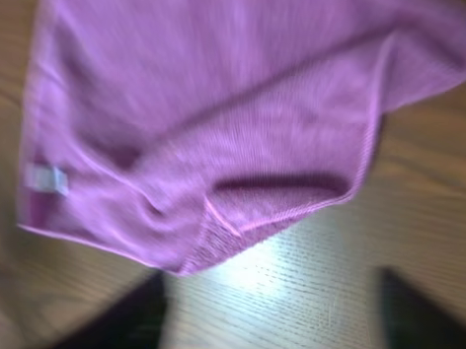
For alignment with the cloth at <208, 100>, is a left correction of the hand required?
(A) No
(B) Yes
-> B
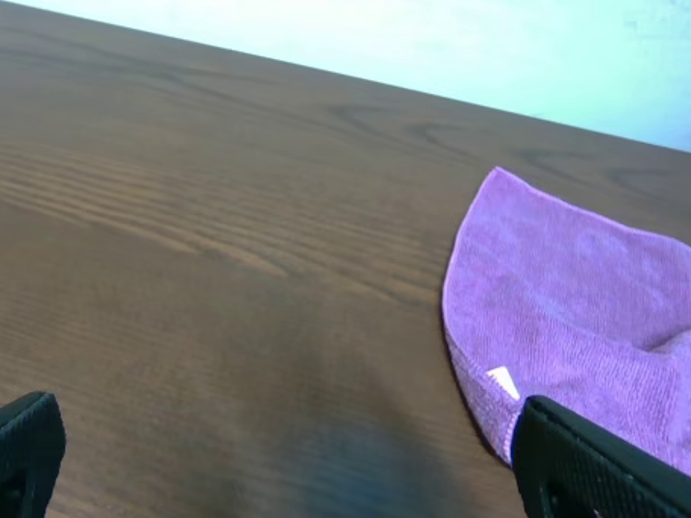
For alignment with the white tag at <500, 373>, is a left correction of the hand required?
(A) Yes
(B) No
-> B
